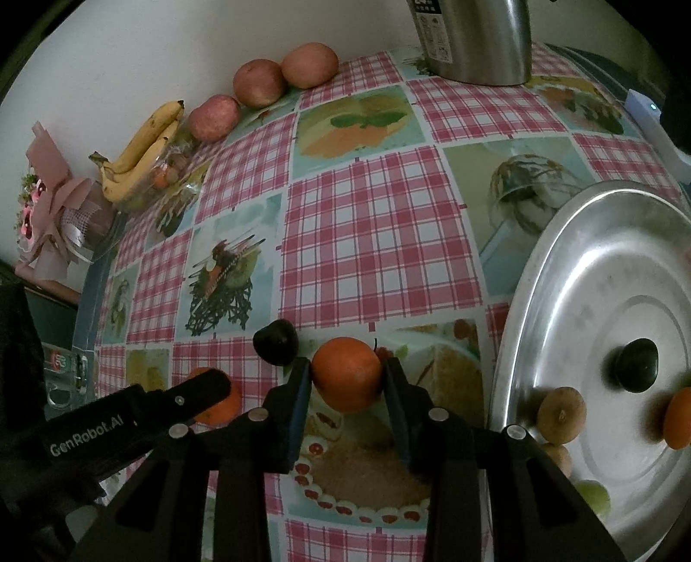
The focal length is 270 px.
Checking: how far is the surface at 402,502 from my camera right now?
About 0.106 m
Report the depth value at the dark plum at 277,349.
About 0.140 m
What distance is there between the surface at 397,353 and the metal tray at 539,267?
About 0.082 m
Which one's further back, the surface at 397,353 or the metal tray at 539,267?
The surface at 397,353
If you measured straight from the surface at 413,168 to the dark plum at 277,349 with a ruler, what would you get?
About 0.147 m
